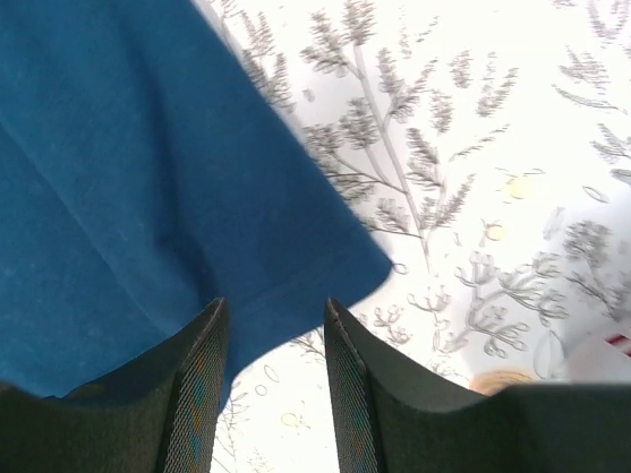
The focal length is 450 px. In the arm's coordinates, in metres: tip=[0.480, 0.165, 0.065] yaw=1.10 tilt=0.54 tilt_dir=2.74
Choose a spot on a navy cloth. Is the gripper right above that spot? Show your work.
Navy cloth: pixel (111, 182)
Going straight down, the gripper lands at: (281, 261)
Offset right in the image ≈ -0.066 m
Offset up in the image ≈ 0.035 m
Image right, in the arm's axes = (cos(yaw), sin(yaw)) = (cos(1.10), sin(1.10)) = (0.454, 0.891)
Image up, in the arm's axes = (-sin(yaw), cos(yaw)) = (-0.891, 0.454)
Move = offset right · image right + offset up · image up = -0.066 · (0.454, 0.891) + 0.035 · (-0.891, 0.454) = (-0.061, -0.043) m
New position = tip + move = (0.480, 0.165) + (-0.061, -0.043) = (0.419, 0.122) m
Distance to move = √((-0.061)² + (-0.043)²) = 0.075 m
Lined up (within 0.02 m)? 0.075 ≥ 0.02, so no
